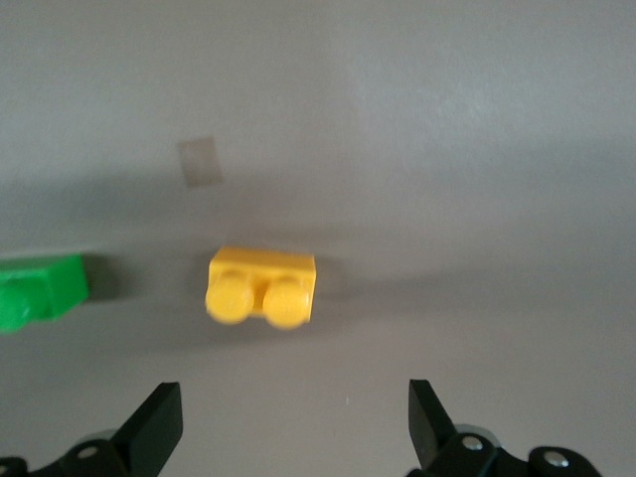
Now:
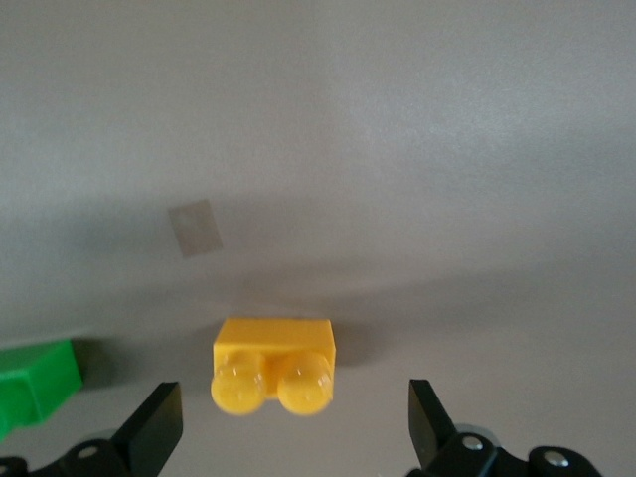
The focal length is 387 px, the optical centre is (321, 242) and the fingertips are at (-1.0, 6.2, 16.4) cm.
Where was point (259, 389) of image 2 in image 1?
[247, 301]
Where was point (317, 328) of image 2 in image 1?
[302, 259]
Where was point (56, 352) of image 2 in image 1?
[68, 262]
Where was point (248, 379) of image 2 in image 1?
[238, 292]
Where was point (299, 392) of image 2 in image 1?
[281, 306]
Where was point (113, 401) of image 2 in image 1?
[115, 314]
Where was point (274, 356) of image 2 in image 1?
[262, 276]
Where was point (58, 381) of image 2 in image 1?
[69, 286]
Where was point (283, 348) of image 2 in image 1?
[271, 270]
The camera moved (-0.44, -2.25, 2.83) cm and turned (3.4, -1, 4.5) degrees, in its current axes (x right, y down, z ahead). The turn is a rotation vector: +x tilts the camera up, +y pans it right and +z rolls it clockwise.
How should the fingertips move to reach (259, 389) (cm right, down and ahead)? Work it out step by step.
Same point in image 1: (247, 301)
Lens distortion: small
Corrected for the turn = (247, 301) rotated by (-3.4, 1, -4.5) degrees = (259, 330)
Parallax in y = 330 − 389 = -59 px
Pixels from centre = 330 − 242 = 88 px
Depth = (focal length × move down − pixels from centre × move ahead) ÷ parallax = (387 × (-2.25) − 88 × 2.83) ÷ (-59) = (-870.75 − 249.04) ÷ (-59) = -1119.79 ÷ (-59) = 19.0 cm
Right of the camera = (x − centre x) × depth ÷ focal length = (259 − 321) × 19.0 ÷ 387 = -3.0 cm
Down from the camera = (y − centre y) × depth ÷ focal length = (389 − 242) × 19.0 ÷ 387 = 7.2 cm
Offset = (right, down, depth) − fingertips = (-3.0, 7.2, 19.0) − (-1.0, 6.2, 16.4) = (-2.0, 1.0, 2.6) cm
Between the fingers? no
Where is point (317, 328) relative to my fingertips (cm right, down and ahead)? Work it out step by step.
Same point in image 1: (302, 259)
Lens distortion: small
Corrected for the turn = (302, 259) rotated by (-3.4, 1, -4.5) degrees = (311, 283)
Parallax in y = 283 − 328 = -45 px
Pixels from centre = 283 − 242 = 41 px
Depth = (focal length × move down − pixels from centre × move ahead) ÷ parallax = (387 × (-2.25) − 41 × 2.83) ÷ (-45) = (-870.75 − 116.03) ÷ (-45) = -986.78 ÷ (-45) = 21.9 cm
Right of the camera = (x − centre x) × depth ÷ focal length = (317 − 321) × 21.9 ÷ 387 = -0.2 cm
Down from the camera = (y − centre y) × depth ÷ focal length = (328 − 242) × 21.9 ÷ 387 = 4.9 cm
Offset = (right, down, depth) − fingertips = (-0.2, 4.9, 21.9) − (-1.0, 6.2, 16.4) = (0.8, -1.3, 5.5) cm
Between the fingers? no
